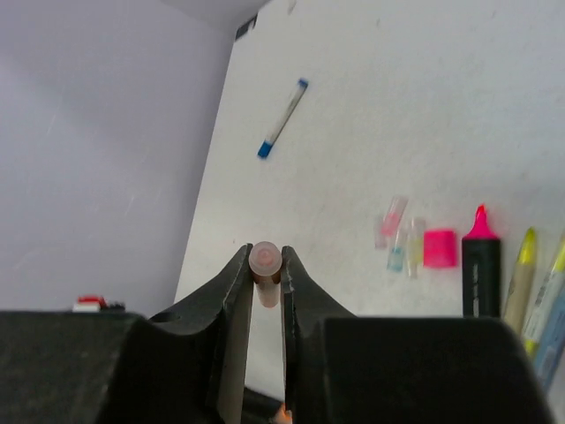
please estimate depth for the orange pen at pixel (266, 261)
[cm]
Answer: 12.2 cm
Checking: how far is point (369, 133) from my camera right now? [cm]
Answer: 39.7 cm
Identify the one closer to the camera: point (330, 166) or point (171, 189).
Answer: Point (330, 166)
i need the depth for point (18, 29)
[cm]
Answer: 66.3 cm
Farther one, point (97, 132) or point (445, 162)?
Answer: Point (97, 132)
